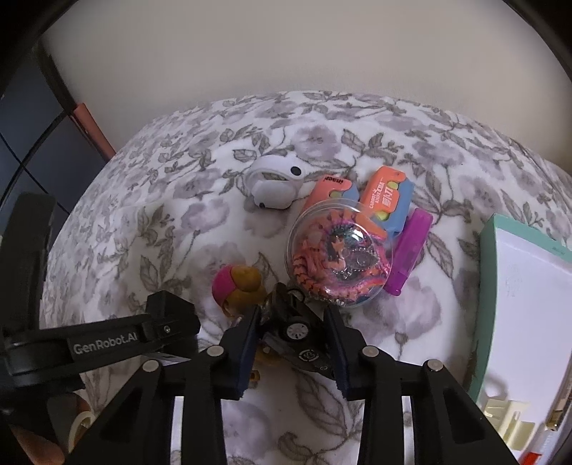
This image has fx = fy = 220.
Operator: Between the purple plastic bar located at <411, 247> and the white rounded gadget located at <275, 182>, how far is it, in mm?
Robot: 138 mm or so.
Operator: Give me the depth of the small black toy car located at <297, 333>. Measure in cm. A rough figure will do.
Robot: The depth is 10 cm.
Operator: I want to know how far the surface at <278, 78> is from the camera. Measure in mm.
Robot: Maybe 356 mm.
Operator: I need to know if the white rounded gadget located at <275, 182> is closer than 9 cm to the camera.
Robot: no
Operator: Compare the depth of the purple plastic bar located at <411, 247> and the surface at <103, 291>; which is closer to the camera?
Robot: The closer one is the purple plastic bar located at <411, 247>.
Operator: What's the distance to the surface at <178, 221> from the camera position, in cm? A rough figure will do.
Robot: About 24 cm from the camera.
